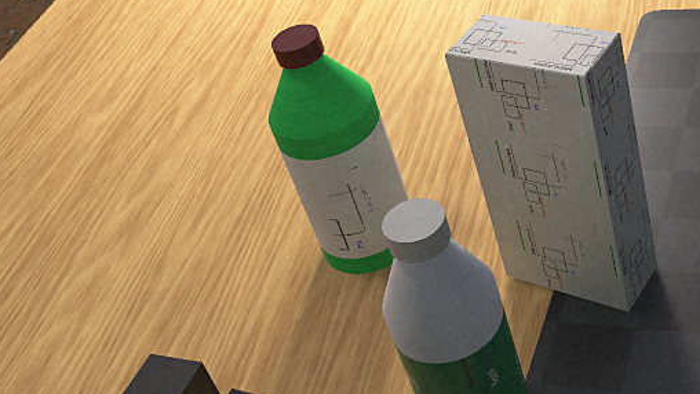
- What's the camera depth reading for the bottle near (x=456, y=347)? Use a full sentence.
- Looking through the camera, the bottle near (x=456, y=347) is about 49.9 centimeters away.
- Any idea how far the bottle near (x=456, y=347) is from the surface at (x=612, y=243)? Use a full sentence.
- Taking depth into account, the bottle near (x=456, y=347) and the surface at (x=612, y=243) are 14.1 centimeters apart.
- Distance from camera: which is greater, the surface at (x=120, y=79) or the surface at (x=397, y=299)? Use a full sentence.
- Of the pair the surface at (x=120, y=79) and the surface at (x=397, y=299), the one farther out is the surface at (x=120, y=79).
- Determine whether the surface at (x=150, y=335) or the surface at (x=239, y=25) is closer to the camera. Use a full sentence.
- Of the surface at (x=150, y=335) and the surface at (x=239, y=25), the one in front from the camera's view is the surface at (x=150, y=335).
